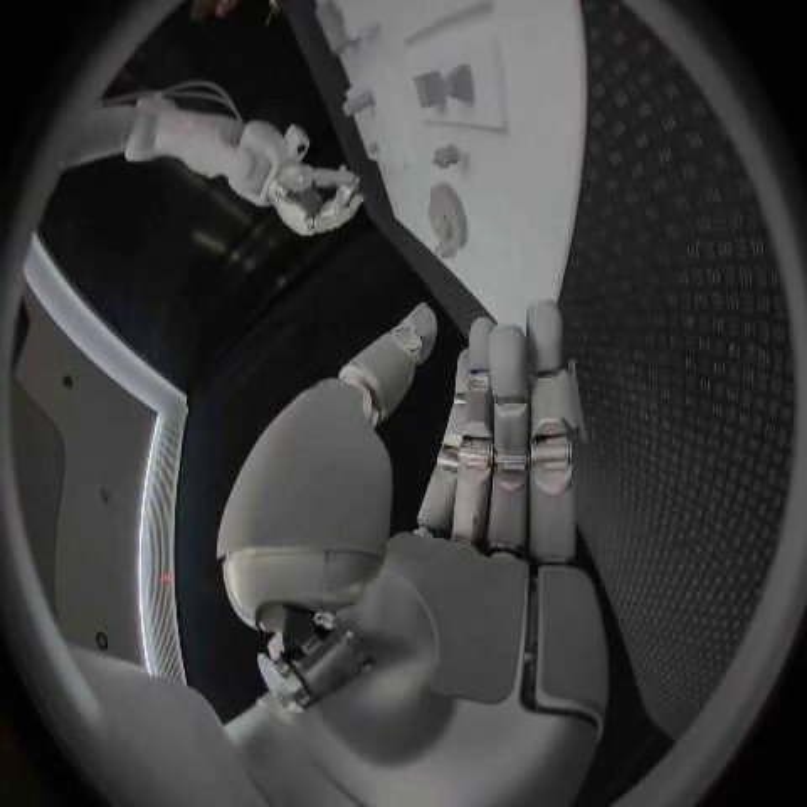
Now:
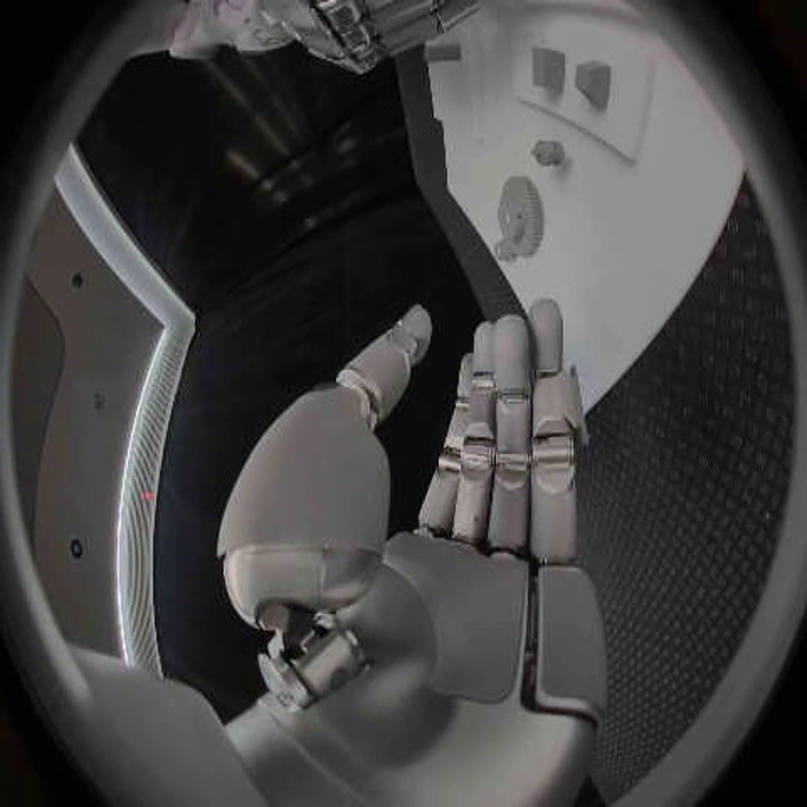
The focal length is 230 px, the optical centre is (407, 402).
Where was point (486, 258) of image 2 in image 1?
[435, 263]
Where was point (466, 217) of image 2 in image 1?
[412, 235]
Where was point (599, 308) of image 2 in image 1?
[520, 263]
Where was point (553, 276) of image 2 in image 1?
[483, 255]
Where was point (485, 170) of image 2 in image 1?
[415, 189]
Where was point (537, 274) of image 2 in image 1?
[472, 260]
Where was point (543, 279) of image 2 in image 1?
[478, 262]
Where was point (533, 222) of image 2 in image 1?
[457, 218]
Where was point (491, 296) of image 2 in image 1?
[447, 296]
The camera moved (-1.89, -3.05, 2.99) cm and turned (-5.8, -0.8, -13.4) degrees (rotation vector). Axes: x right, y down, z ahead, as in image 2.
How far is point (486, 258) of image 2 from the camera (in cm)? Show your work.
Match in image 1: (435, 263)
Lens distortion: too large to triangulate
Estimated depth ≈ 28.6 cm
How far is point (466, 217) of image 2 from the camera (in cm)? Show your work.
Match in image 1: (412, 235)
Lens distortion: too large to triangulate
Estimated depth ≈ 30.9 cm
